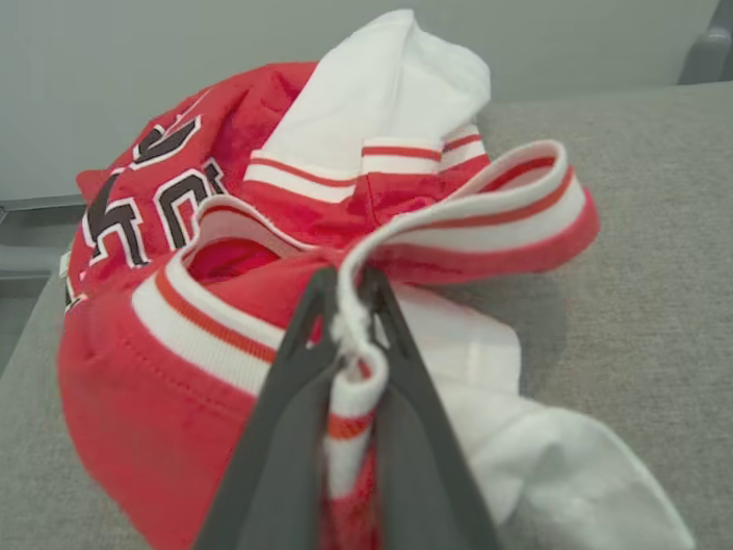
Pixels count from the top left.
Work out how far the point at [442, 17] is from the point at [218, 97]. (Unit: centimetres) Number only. 36.6
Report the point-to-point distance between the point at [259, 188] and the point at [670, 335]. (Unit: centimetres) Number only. 16.5
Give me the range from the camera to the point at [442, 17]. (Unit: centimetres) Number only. 52.3
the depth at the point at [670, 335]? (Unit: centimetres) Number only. 18.5
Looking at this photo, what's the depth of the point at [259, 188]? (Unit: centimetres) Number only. 20.9
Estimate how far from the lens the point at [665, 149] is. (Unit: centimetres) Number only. 24.7
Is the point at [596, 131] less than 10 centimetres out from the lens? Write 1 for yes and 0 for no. 0
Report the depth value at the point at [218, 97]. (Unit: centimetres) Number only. 24.5
